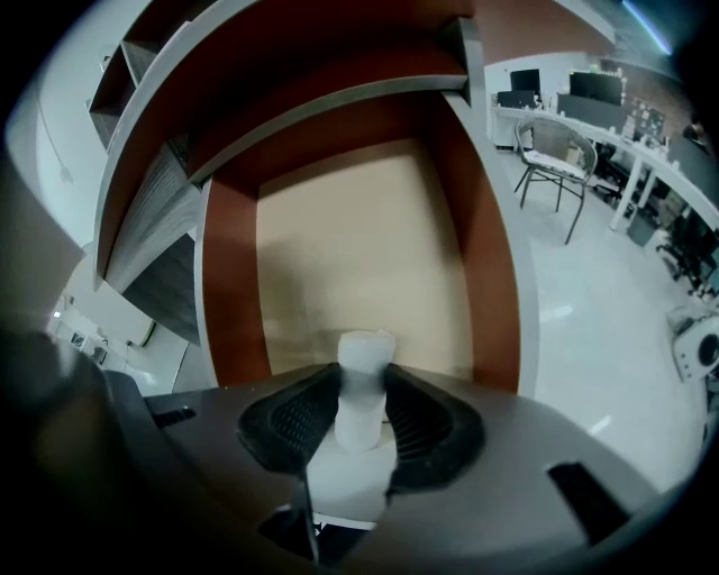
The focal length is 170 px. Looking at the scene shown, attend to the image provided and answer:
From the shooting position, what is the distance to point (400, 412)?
7.6 centimetres

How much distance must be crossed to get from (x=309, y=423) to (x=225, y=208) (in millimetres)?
160

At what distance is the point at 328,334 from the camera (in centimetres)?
12.7

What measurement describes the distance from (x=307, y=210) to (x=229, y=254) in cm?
7.3

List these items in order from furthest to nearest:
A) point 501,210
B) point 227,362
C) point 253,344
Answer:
1. point 253,344
2. point 227,362
3. point 501,210

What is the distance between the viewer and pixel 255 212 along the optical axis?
0.476 ft

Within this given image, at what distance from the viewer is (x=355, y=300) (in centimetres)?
12.4

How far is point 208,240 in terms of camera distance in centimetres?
9.4

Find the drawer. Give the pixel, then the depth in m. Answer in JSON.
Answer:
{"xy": [230, 292], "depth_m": 0.111}

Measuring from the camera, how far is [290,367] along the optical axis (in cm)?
13.3

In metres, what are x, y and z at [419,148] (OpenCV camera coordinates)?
(0.049, -0.116, 0.118)

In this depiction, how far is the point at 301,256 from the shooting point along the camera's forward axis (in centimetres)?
13.4

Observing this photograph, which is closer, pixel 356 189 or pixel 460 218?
pixel 460 218

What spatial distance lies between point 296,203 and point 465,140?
0.441ft

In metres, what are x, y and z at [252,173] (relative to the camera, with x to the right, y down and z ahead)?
(-0.104, -0.106, 0.128)

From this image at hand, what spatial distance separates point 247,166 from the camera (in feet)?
0.386

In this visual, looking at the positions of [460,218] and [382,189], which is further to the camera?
[382,189]

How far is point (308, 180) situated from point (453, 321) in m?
0.168
